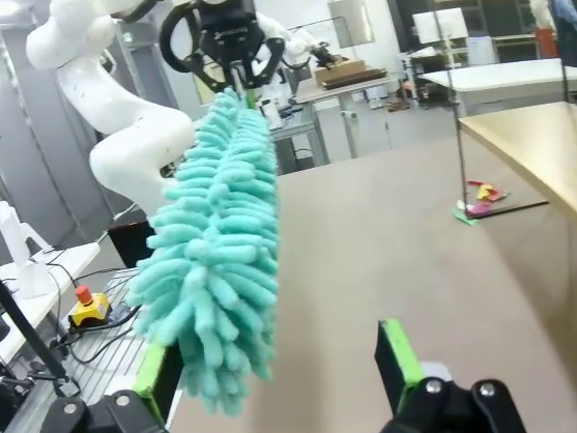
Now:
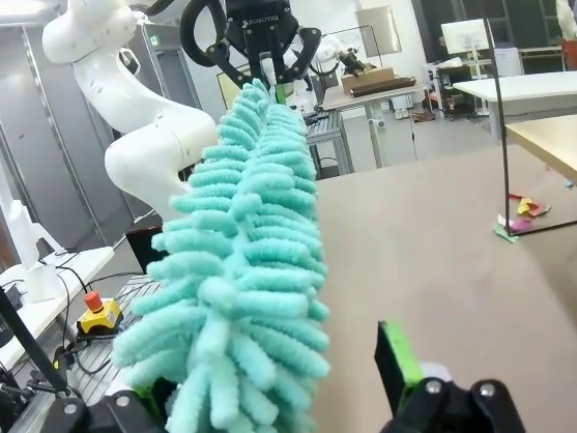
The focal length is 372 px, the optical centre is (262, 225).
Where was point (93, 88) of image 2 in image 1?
[76, 93]
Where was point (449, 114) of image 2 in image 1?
[423, 103]
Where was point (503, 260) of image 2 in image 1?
[462, 241]
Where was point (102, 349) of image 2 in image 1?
[94, 340]
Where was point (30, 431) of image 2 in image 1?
[30, 423]
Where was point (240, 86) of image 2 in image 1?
[214, 93]
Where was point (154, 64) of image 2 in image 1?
[129, 62]
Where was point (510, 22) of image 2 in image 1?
[483, 10]
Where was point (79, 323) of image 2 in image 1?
[70, 317]
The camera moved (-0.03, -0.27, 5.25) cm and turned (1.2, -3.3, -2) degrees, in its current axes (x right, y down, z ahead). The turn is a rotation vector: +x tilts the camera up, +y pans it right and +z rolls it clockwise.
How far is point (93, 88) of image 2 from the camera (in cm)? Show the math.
Same point in image 1: (76, 93)
Lens distortion: too large to triangulate
Depth ~ 67.9 cm
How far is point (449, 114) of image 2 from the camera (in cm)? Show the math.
Same point in image 1: (423, 103)
Lens distortion: too large to triangulate
Depth ~ 471.0 cm
